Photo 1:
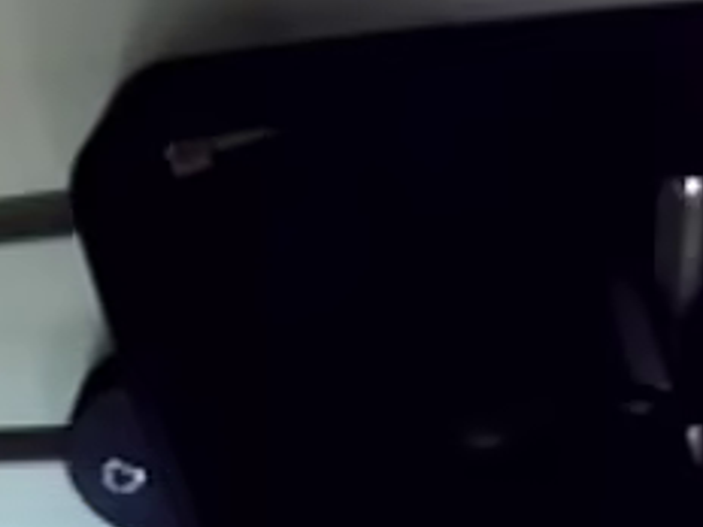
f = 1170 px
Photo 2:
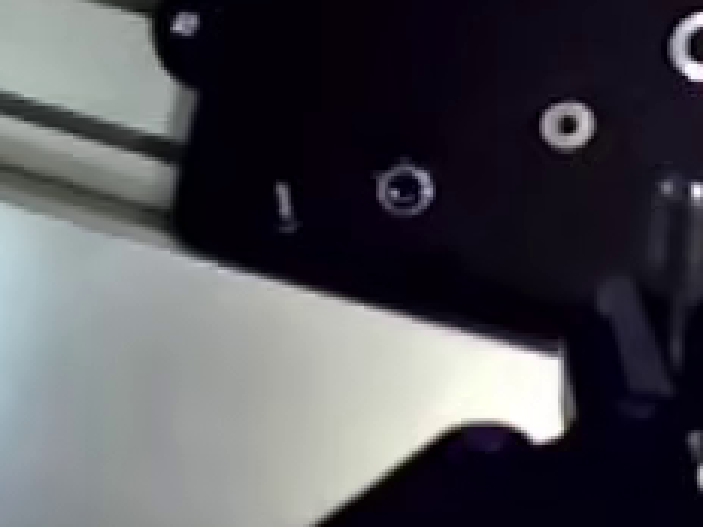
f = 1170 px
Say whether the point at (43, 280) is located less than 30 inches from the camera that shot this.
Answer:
yes
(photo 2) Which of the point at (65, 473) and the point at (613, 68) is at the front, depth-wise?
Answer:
the point at (613, 68)
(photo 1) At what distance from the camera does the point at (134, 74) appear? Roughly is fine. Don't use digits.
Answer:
seven inches
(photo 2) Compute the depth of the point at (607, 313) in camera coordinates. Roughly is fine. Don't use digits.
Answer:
six inches
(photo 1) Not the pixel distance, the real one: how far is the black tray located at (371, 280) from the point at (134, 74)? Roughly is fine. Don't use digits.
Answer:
two inches
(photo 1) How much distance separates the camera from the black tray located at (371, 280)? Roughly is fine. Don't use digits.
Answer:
seven inches
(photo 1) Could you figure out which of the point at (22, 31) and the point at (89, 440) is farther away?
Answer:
the point at (89, 440)
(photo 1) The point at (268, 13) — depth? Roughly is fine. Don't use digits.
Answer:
seven inches
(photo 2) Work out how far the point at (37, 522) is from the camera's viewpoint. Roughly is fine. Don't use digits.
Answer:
nineteen inches
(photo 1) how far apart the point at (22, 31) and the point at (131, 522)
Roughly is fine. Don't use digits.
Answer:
four inches
